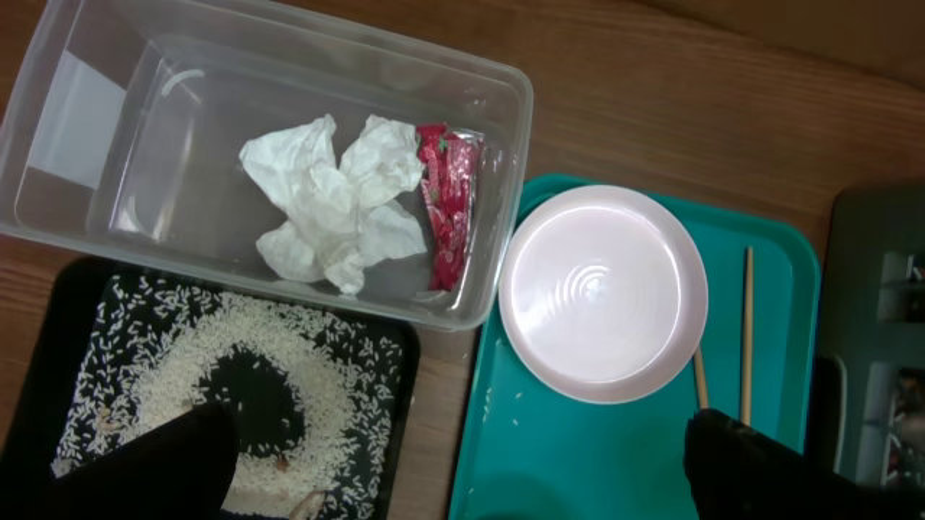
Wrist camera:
(1) To grab the white napkin at (349, 230), do I steer left or right? Tell me briefly.
Solution: From what I can see, left.
(2) What's the sideways correction so the jaws line up with the black tray at (36, 428)? A rough figure will do. Tell me briefly.
Solution: Estimate: 32 cm to the left.
(3) After going 50 cm forward, am I still short of the white napkin at (349, 230)?
Solution: nope
(4) Is the gripper going to be short of the black tray at (36, 428) even after moving 40 cm in the direction it points?
Solution: nope
